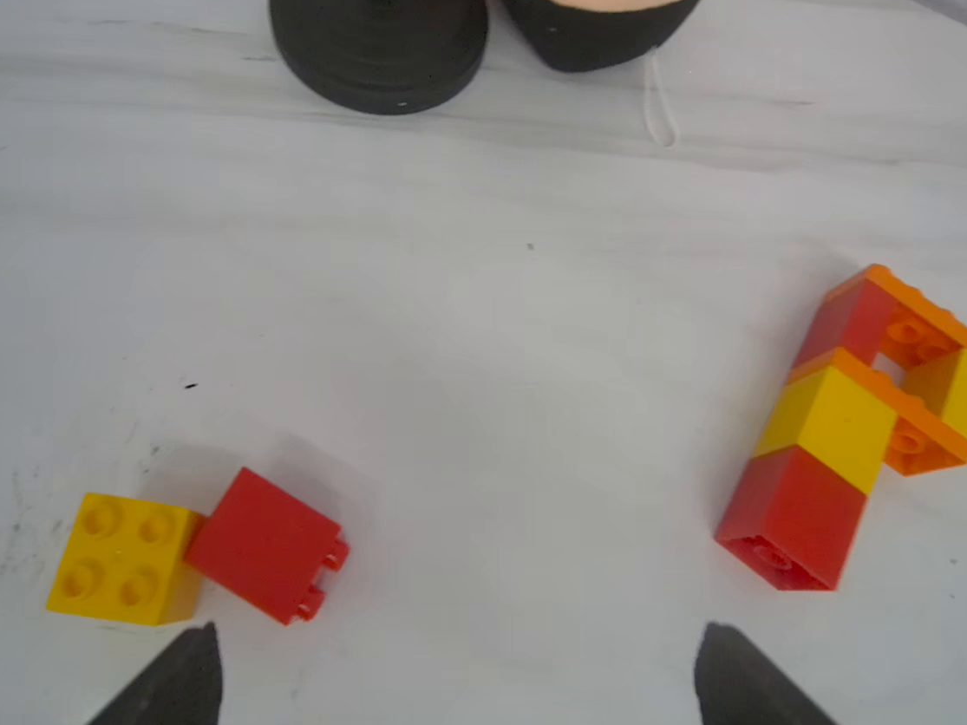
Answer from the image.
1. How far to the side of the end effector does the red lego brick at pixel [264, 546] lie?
About 2.5 in left, I think.
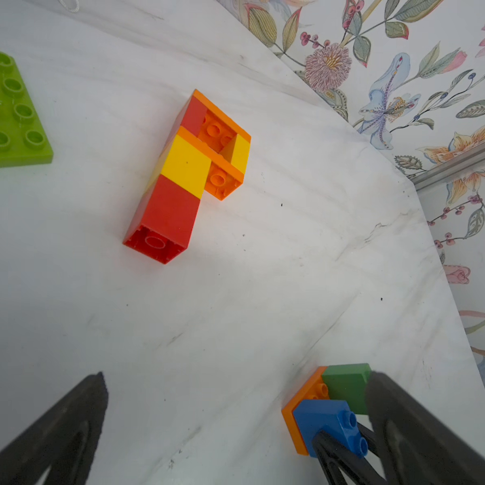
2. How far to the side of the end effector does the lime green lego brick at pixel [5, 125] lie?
About 5.0 in left, I think.
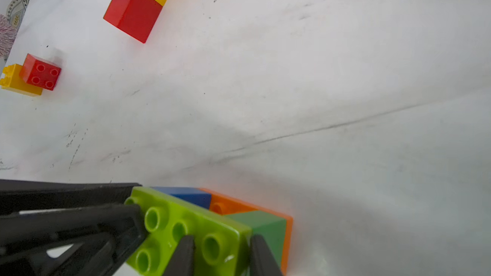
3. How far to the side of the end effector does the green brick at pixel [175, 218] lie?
About 0.7 in left, I think.
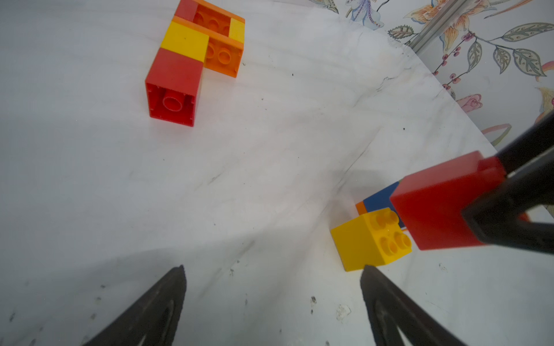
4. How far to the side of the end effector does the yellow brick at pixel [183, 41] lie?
About 2.9 in left, I think.
